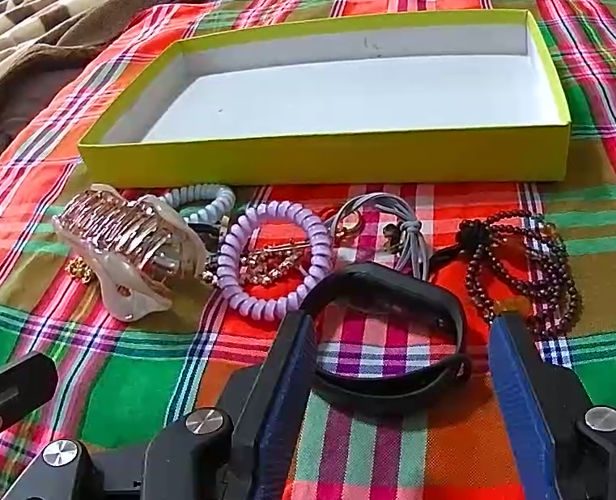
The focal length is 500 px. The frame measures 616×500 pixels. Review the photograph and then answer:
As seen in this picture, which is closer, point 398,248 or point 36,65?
point 398,248

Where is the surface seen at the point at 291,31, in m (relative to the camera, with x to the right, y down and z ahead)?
(-0.017, -0.162, 0.350)

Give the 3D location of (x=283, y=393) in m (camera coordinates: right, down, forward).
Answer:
(-0.005, 0.028, 0.093)

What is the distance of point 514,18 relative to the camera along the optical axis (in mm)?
296

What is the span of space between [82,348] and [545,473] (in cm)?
20.6

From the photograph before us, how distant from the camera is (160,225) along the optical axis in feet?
0.658

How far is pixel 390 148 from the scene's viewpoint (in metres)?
0.229

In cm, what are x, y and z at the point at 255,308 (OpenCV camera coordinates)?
(-2.2, 2.4, 20.0)

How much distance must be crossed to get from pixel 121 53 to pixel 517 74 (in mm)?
381

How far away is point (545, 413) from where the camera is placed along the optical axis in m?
0.076

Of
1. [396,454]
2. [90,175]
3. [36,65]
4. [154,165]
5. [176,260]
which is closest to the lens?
[396,454]

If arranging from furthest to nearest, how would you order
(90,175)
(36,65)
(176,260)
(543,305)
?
(36,65)
(90,175)
(176,260)
(543,305)

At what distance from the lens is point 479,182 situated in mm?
233

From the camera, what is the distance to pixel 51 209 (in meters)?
0.301

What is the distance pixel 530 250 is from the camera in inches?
7.80

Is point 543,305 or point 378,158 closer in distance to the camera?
point 543,305

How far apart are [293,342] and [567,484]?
63 mm

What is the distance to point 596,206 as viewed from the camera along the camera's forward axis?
0.205 meters

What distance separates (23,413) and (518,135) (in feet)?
0.752

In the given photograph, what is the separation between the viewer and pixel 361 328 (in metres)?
0.192

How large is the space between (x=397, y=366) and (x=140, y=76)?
11.06 inches

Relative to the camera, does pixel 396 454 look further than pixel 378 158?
No

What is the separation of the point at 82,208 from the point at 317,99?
0.549 ft
